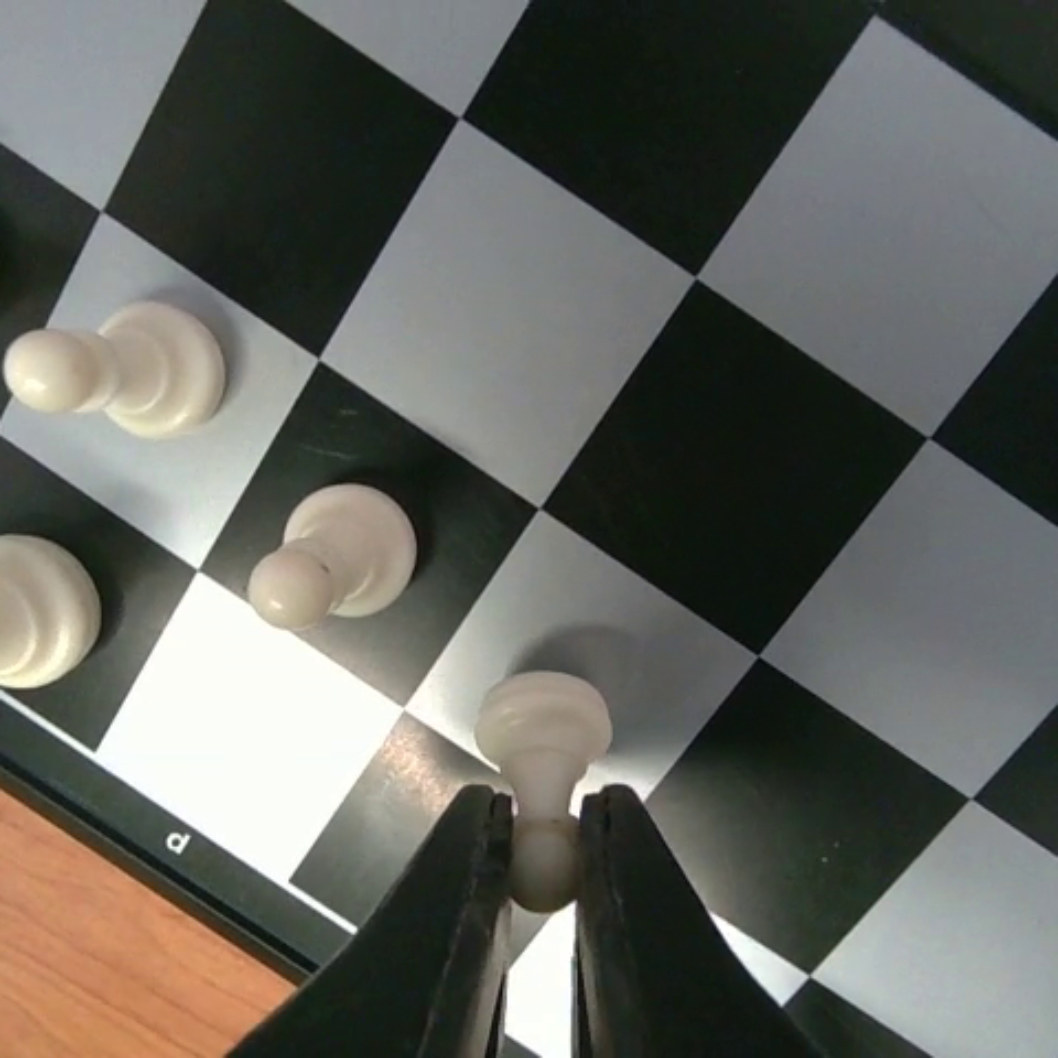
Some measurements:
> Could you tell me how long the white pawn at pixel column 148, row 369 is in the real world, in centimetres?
2.3 cm
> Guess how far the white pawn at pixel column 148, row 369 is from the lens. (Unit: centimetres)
9.6 cm
